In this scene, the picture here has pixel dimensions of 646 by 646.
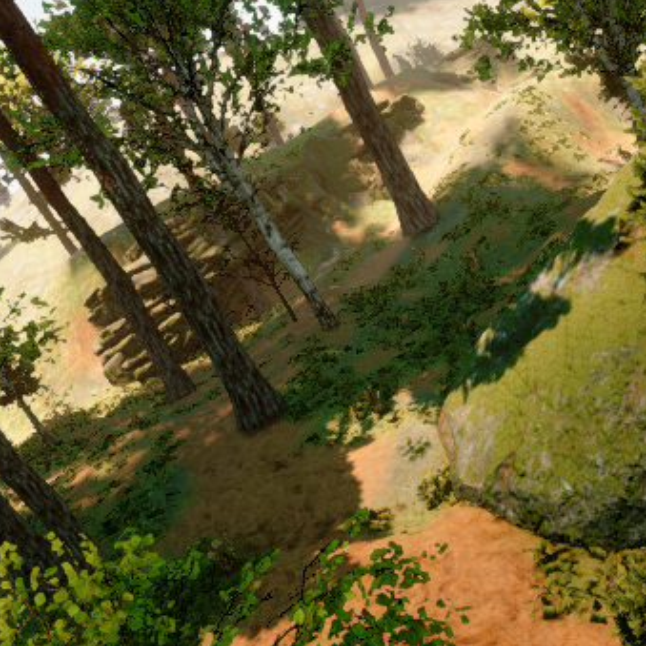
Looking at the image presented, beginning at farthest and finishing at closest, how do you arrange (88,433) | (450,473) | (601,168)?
(601,168), (88,433), (450,473)

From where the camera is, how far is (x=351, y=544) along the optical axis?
11.7 meters

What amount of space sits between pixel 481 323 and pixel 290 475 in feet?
24.5

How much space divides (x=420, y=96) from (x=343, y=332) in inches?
1242

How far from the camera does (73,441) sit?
27.6 meters

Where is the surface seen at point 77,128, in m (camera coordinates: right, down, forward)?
(-6.33, -5.02, 16.92)

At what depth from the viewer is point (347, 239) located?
40.2m

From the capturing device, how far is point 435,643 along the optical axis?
197 inches

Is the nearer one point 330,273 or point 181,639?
point 181,639

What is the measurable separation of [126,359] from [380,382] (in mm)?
21990

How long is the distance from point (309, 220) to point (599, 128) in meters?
18.7

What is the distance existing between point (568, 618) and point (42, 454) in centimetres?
2447

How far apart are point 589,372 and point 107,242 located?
34.6 meters

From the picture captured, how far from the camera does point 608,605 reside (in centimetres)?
425

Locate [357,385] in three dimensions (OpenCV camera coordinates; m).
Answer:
(1.09, 1.94, 18.29)

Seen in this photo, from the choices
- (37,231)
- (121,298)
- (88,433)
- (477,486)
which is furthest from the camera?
(37,231)

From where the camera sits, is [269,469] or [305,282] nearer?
[269,469]

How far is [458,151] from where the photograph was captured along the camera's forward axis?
3677cm

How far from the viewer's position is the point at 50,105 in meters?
16.9

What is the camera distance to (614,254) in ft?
37.5

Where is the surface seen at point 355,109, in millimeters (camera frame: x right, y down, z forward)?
(1664, -10064, 29561)

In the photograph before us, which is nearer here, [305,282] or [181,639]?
[181,639]

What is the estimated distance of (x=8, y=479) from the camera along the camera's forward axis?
13.1m
